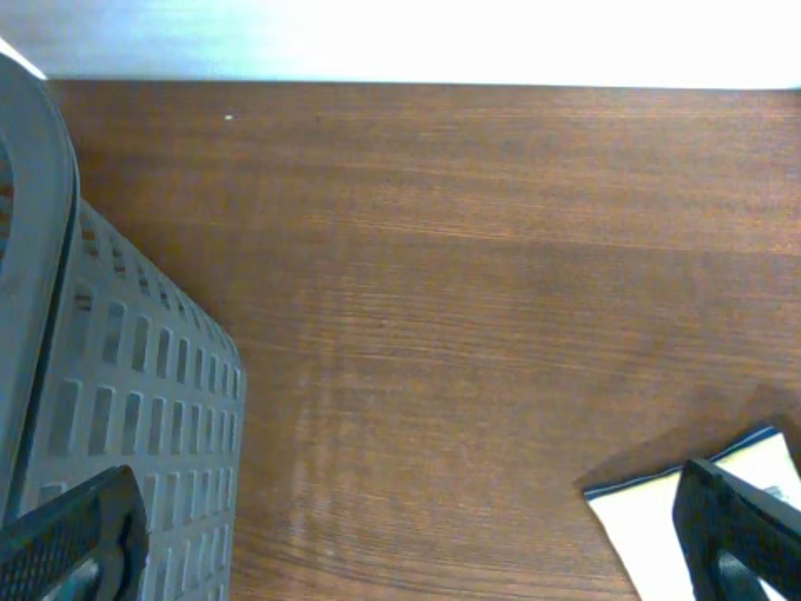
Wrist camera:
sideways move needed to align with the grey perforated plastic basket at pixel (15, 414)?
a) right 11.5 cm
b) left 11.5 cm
b
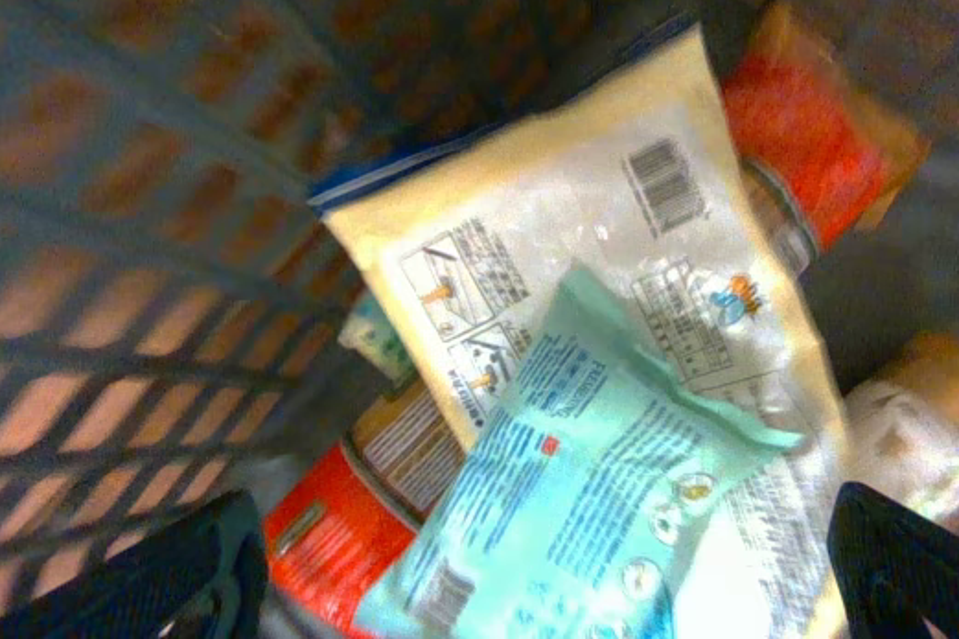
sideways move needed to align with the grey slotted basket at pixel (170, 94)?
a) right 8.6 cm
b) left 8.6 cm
b
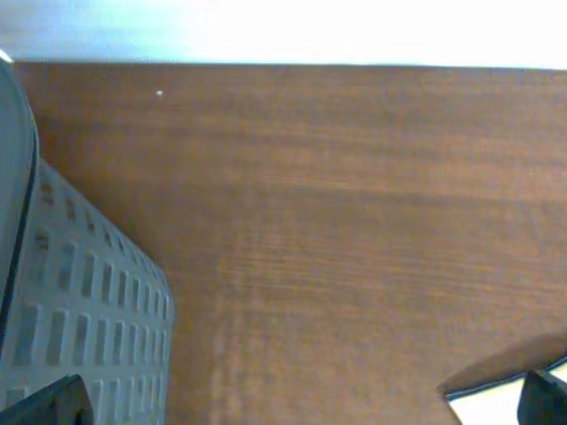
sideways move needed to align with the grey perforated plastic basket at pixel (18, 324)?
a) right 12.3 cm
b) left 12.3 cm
b
